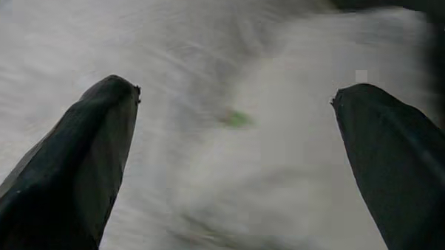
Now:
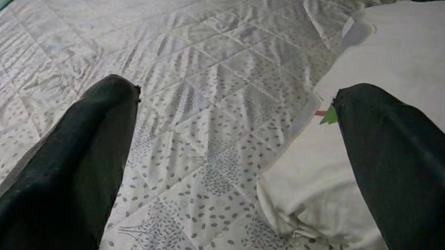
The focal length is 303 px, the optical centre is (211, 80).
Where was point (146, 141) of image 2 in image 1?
hidden
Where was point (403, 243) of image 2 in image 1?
on the gripper
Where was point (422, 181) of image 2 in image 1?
on the gripper
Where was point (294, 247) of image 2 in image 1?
out of view
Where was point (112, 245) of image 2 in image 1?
out of view
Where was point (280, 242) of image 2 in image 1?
out of view
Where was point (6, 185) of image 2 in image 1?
on the gripper
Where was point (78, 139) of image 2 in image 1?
on the gripper
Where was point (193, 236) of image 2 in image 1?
out of view
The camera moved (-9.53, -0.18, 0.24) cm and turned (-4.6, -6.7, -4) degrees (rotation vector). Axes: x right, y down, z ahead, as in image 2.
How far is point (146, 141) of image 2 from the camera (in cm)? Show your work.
In image 1: hidden, so can't triangulate
Depth by eye ≈ 52.0 cm
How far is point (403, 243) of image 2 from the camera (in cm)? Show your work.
In image 1: it moves with the camera, so can't triangulate
Depth by eye ≈ 7.2 cm
